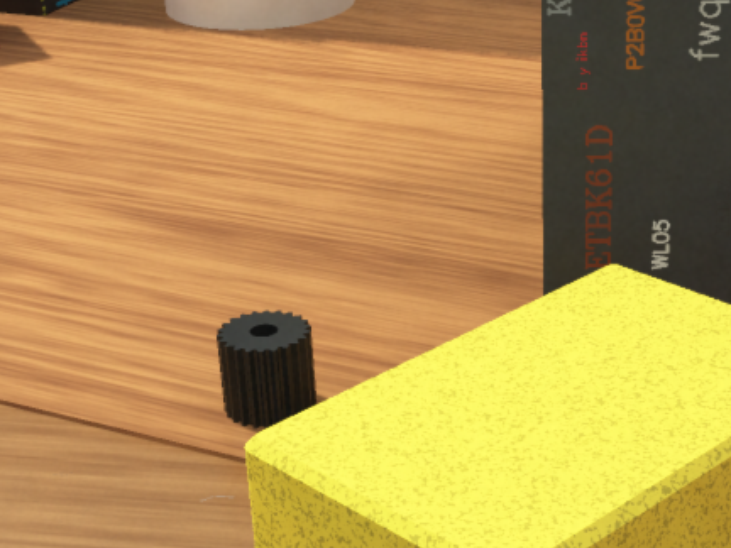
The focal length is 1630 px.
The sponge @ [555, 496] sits 25.6 centimetres from the camera.
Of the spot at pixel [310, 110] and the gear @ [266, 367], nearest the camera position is the gear @ [266, 367].
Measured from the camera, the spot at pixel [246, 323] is 35.6 centimetres away.
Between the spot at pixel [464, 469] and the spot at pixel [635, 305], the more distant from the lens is the spot at pixel [635, 305].
